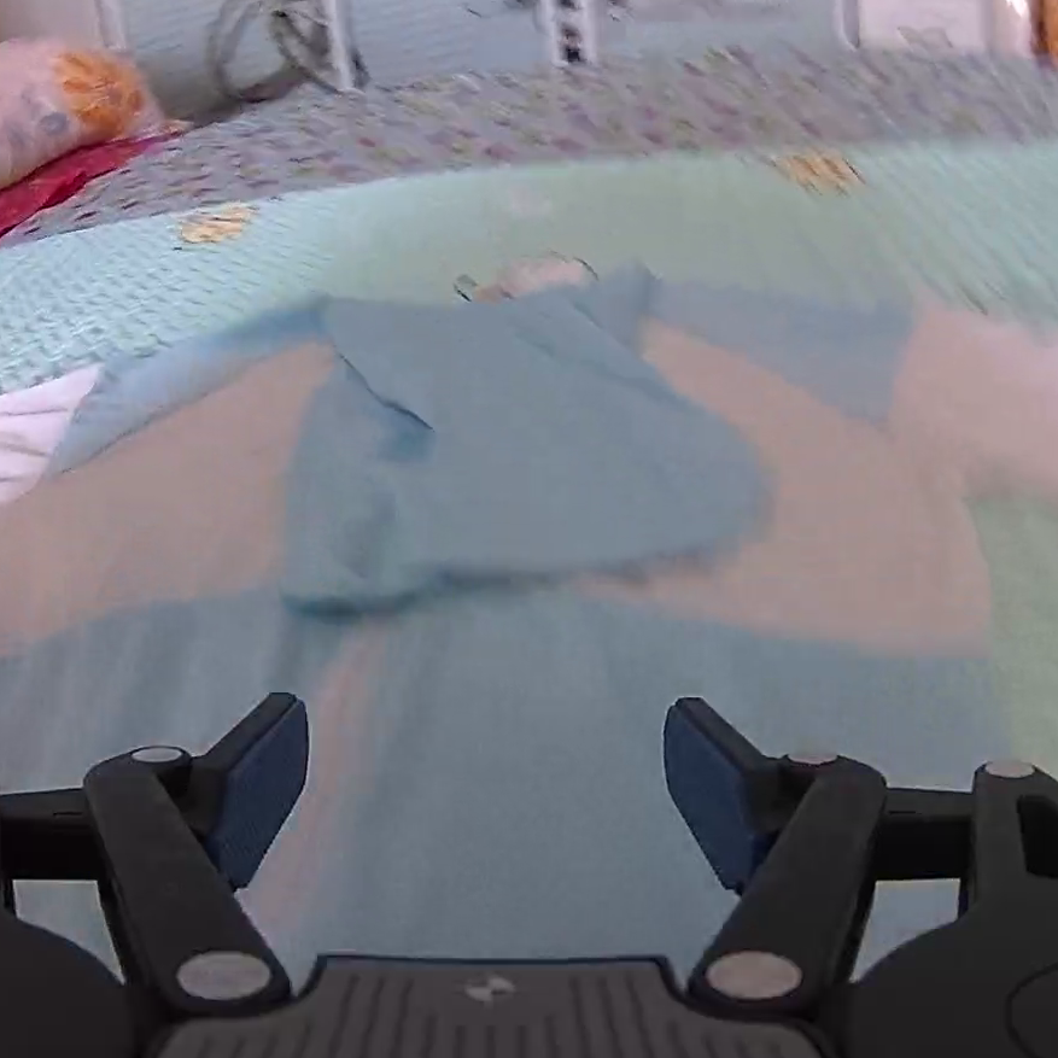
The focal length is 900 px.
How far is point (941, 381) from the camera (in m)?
0.383
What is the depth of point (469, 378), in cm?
42.1
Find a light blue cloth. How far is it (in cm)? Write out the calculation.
Pixel: (474, 445)
Edges: (292, 461), (707, 411)
Span in pixels = sqrt((707 - 292)^2 + (461 - 411)^2) = 418 px
Actual span: about 18.6 cm
Depth = focal length * actual span / span in pixels = 900 * 18.6 / 418 = 40.0 cm
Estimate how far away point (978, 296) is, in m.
0.462
